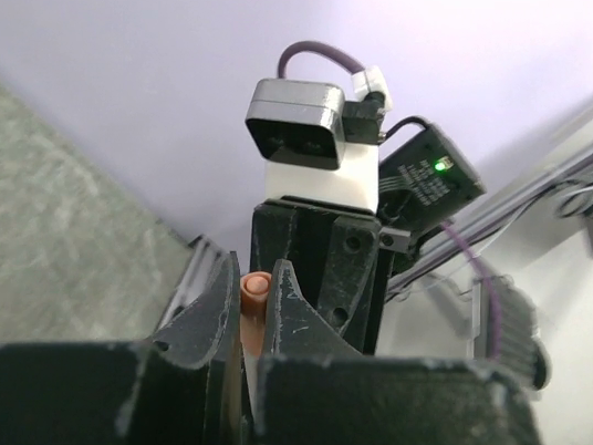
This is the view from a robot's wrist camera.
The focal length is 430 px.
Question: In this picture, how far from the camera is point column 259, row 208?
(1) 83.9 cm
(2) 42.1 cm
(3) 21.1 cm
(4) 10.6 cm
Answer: 3

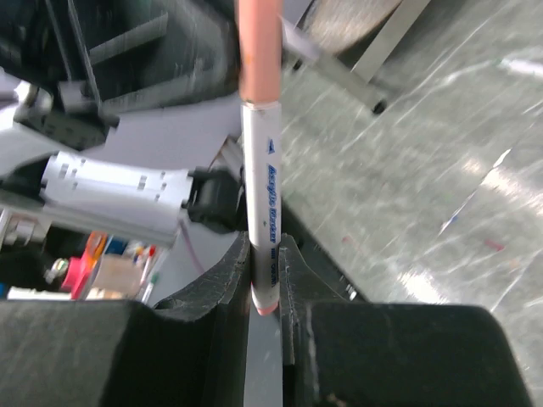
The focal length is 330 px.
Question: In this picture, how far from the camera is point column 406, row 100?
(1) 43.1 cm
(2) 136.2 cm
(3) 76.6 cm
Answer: 1

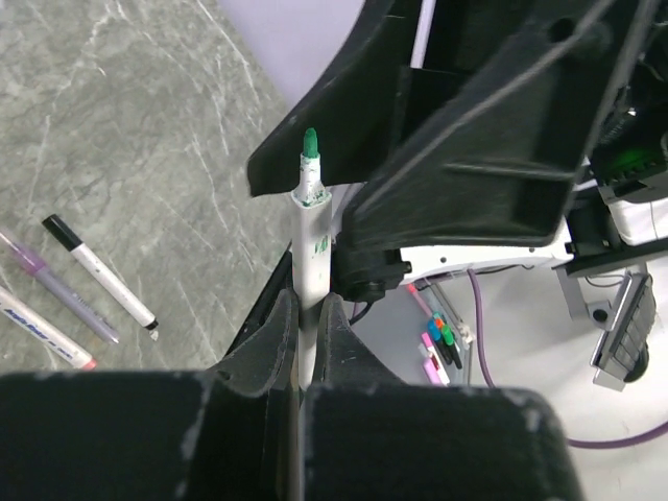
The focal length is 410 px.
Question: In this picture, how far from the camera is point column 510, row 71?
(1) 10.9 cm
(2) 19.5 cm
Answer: 1

